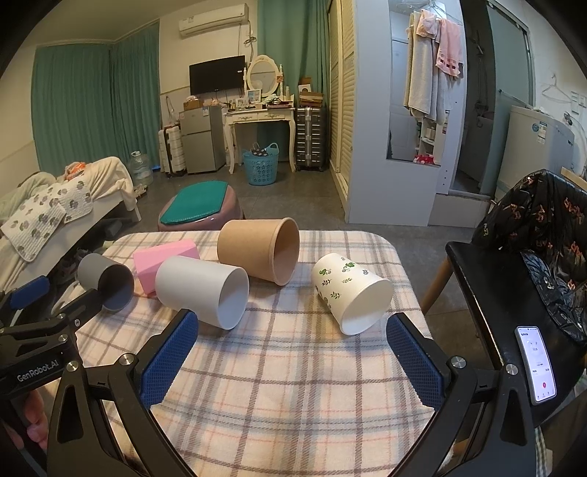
Between point column 114, row 328 and point column 382, row 138, the lens is nearest to point column 114, row 328.
Point column 386, row 206 sits 134 cm from the camera.
The camera sees point column 232, row 196 at a depth of 69 cm.
The Euclidean distance from point column 242, row 203 to point column 382, row 138 measures 112 cm.
The distance from point column 232, row 196 to point column 386, row 206 is 103 cm.
Depth comparison of point column 133, row 122 and point column 242, row 203: the farther is point column 133, row 122.
The real-world distance between point column 133, row 122 and point column 263, row 105 is approximately 217 cm.
Along the camera's viewing axis, point column 263, row 105 is 204 cm out.
